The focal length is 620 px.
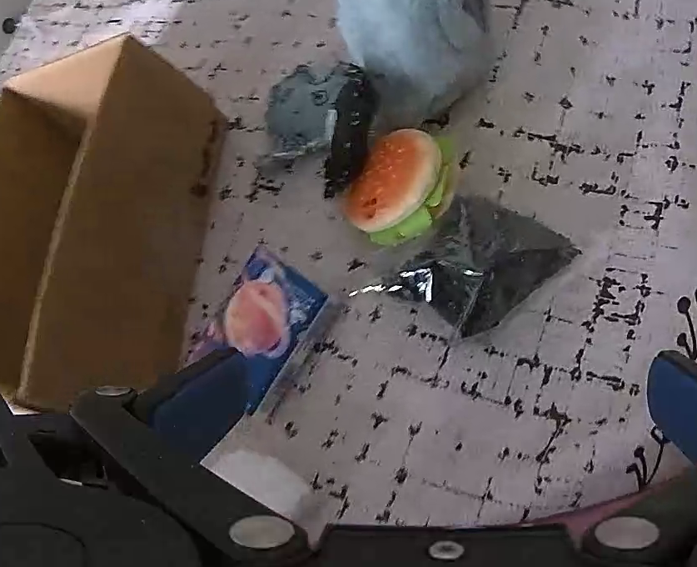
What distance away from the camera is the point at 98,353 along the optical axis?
0.939 feet

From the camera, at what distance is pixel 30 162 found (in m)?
0.398

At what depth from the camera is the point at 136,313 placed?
12.20 inches

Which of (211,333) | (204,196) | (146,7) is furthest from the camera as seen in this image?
(146,7)

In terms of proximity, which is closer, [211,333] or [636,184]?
[636,184]

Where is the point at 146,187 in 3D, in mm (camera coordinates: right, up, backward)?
(-108, 48, -315)

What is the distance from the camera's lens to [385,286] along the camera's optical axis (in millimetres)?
294

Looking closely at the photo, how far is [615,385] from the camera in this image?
0.242 meters

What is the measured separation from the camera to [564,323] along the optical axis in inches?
10.20

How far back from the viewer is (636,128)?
0.269m

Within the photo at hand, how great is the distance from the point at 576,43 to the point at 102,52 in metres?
0.259

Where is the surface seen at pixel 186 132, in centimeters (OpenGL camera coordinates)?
(-9.3, 8.2, -33.6)

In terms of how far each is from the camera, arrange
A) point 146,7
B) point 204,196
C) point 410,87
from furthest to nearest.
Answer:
point 146,7 > point 204,196 > point 410,87

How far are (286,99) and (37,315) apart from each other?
0.177 meters

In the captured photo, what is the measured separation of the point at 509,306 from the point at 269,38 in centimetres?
24.6

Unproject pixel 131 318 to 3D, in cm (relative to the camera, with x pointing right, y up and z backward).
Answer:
(-11.2, -2.0, -30.6)

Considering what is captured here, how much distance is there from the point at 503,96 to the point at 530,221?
0.077m

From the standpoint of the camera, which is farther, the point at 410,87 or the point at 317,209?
the point at 317,209

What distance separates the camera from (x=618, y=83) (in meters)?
0.280

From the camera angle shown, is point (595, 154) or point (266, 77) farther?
point (266, 77)

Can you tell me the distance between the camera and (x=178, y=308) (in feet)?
1.106

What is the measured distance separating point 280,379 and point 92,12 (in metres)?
0.427

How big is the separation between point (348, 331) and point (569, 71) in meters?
0.172
